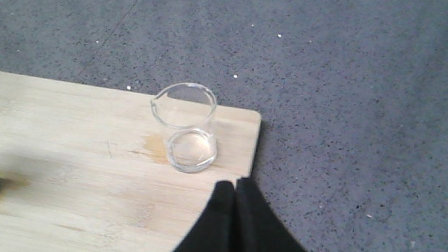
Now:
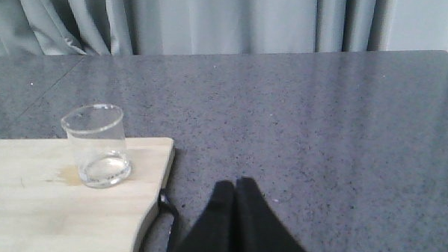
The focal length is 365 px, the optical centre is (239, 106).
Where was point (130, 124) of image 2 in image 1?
[213, 76]
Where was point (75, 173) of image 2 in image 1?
[160, 146]
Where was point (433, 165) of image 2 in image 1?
out of view
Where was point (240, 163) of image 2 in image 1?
[332, 154]
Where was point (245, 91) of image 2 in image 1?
[342, 45]
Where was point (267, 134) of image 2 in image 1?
[365, 117]
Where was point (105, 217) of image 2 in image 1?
[191, 214]
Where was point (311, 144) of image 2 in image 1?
[417, 141]
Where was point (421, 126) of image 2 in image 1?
out of view
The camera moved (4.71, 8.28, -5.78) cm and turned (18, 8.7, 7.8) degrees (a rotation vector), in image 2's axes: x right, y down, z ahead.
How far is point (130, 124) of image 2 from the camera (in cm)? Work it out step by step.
In image 1: (213, 76)
Lens distortion: small
Without the rotation = (213, 76) rotated by (-18, -8.7, -7.8) degrees = (159, 201)
Shift in y = 201 - 124 = 77 px
Pixels from centre = 201 - 106 = 95 px
Depth = (focal length * move down - pixels from centre * move ahead) / shift = (365 * 8.28 - 95 * (-5.78)) / 77 = (3022.2 - (-549.1)) / 77 = 3571.3 / 77 = 46.4 cm
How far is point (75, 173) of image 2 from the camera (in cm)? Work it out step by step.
In image 1: (160, 146)
Lens distortion: small
Without the rotation = (160, 146) rotated by (-18, -8.7, -7.8) degrees = (104, 292)
Shift in y = 292 - 173 = 119 px
Pixels from centre = 292 - 106 = 186 px
Depth = (focal length * move down - pixels from centre * move ahead) / shift = (365 * 8.28 - 186 * (-5.78)) / 119 = (3022.2 - (-1075.08)) / 119 = 4097.28 / 119 = 34.4 cm
